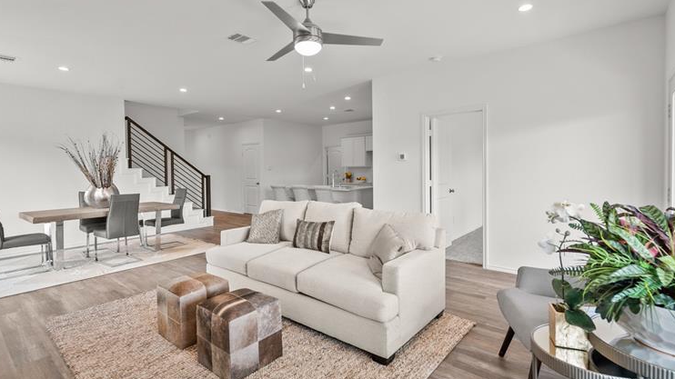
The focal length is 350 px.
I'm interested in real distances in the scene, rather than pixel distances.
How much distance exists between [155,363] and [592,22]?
15.5ft

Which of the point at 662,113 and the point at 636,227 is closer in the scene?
the point at 636,227

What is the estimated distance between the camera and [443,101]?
4573 millimetres

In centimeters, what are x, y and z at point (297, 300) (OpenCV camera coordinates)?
(-30, 85, 271)

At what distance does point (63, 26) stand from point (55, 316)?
263 cm

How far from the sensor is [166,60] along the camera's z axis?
427 cm

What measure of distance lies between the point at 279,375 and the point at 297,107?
20.4ft

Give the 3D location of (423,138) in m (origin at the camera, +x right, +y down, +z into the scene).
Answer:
(1.17, -0.70, 4.75)

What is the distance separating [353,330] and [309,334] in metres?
0.44

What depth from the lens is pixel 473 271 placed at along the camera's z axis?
427 cm

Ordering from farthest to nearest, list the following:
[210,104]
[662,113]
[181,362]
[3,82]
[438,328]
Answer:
1. [210,104]
2. [3,82]
3. [662,113]
4. [438,328]
5. [181,362]

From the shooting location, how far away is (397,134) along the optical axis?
502 centimetres

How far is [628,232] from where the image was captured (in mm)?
1069

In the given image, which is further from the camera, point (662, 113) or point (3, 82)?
point (3, 82)

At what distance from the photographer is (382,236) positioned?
2696 mm

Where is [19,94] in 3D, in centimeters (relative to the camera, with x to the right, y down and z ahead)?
(-496, -150, 540)

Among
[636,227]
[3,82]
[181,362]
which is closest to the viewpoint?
[636,227]

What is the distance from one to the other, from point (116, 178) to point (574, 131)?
23.4 ft

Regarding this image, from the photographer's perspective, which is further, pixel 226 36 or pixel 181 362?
pixel 226 36

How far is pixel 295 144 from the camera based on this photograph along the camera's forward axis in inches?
393

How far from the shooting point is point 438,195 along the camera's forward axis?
516cm

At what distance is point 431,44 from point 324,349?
328 cm

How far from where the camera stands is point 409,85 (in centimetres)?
486
